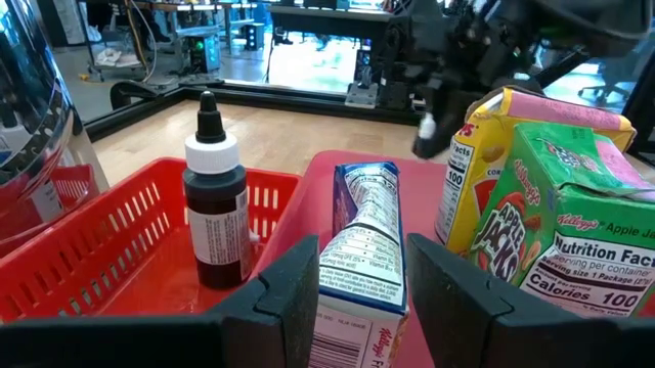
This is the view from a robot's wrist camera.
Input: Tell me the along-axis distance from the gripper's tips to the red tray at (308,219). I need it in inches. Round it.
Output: 4 inches in the pointing direction.
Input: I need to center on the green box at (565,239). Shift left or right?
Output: Right, I think.
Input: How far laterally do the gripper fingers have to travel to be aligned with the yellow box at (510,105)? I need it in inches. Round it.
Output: Something like 3 inches to the right.
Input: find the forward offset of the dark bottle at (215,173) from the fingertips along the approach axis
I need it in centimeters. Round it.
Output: 7 centimeters in the pointing direction.
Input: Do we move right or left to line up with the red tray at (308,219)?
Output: For the red tray at (308,219), it's left.
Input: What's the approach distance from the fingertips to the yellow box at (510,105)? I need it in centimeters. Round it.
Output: Something like 7 centimeters.
